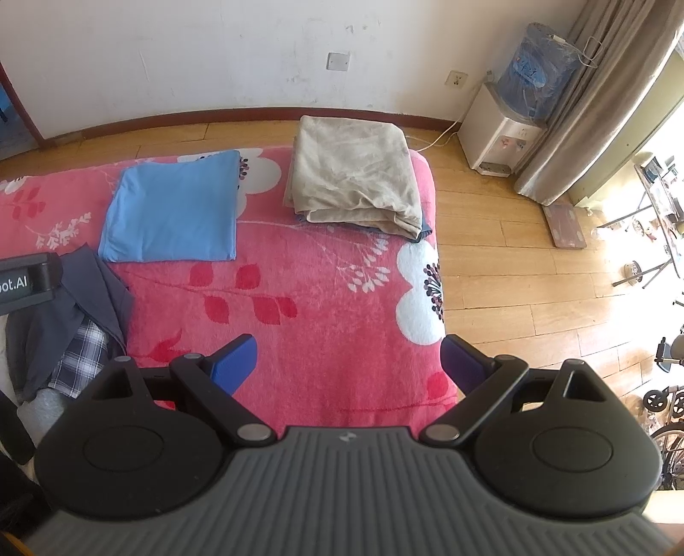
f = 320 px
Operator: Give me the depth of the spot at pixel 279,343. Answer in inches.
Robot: About 19.9 inches.
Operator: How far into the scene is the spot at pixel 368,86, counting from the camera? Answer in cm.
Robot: About 122.5 centimeters.
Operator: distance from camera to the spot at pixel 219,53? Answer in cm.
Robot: About 99.1 centimeters.
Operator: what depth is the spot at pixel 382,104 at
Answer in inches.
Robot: About 52.1 inches.
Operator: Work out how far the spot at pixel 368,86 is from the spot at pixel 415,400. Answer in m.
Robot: About 1.242 meters.
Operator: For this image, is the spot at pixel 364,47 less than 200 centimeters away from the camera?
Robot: Yes.
